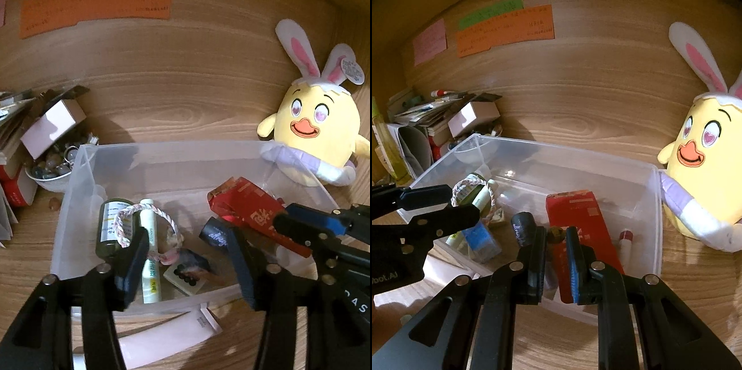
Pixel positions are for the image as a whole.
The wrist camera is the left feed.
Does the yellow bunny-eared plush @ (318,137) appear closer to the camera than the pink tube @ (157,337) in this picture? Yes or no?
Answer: No.
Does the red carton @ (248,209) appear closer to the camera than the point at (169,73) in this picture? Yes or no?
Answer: Yes.
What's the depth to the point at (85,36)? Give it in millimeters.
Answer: 165mm or so.
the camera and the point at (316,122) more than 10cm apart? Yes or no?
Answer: Yes.
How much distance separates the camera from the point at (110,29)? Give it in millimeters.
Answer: Somewhere near 171mm.
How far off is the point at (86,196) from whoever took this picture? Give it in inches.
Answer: 6.9in.
